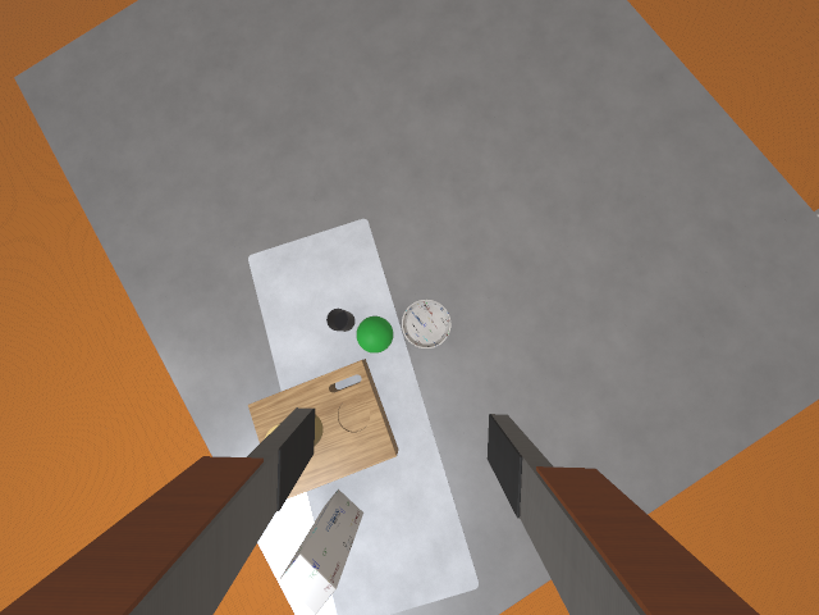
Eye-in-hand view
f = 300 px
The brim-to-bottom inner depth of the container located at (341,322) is 34 millimetres.
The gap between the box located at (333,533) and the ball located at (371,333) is 213 millimetres.
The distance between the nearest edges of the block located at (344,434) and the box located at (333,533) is 22 millimetres.
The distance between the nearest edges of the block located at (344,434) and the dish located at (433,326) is 73 millimetres.
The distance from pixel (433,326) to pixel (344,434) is 208 millimetres.
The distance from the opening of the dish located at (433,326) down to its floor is 11 millimetres.
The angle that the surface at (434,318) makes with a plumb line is 90°.
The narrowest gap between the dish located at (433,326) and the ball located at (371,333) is 16 millimetres.
